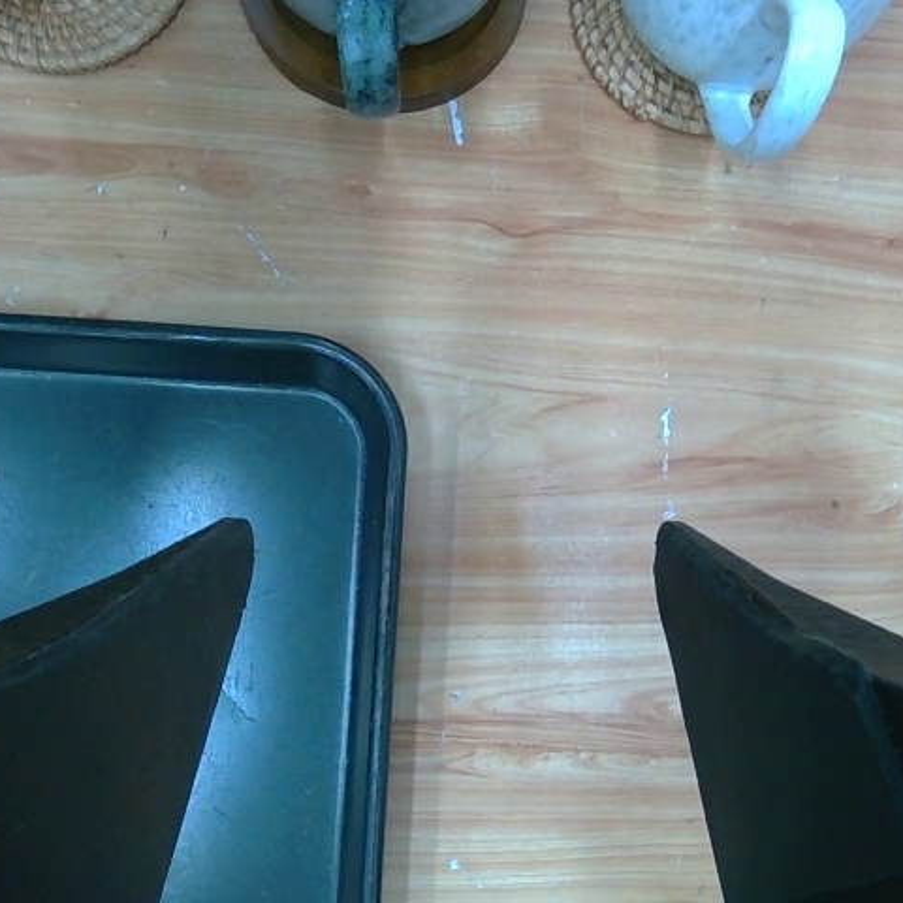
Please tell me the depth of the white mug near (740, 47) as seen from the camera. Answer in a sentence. The estimated depth of the white mug near (740, 47) from the camera is 23.0 centimeters.
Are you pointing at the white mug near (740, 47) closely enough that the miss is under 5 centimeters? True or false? false
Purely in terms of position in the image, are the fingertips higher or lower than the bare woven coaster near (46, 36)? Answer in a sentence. In the image, the fingertips appear lower than the bare woven coaster near (46, 36).
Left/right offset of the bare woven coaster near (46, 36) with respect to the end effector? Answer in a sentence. The off-center distance of the bare woven coaster near (46, 36) from the gripper centerline is 14.9 centimeters left.
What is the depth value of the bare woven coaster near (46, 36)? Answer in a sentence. In camera coordinates, the bare woven coaster near (46, 36) has a depth of 25.8 centimeters.
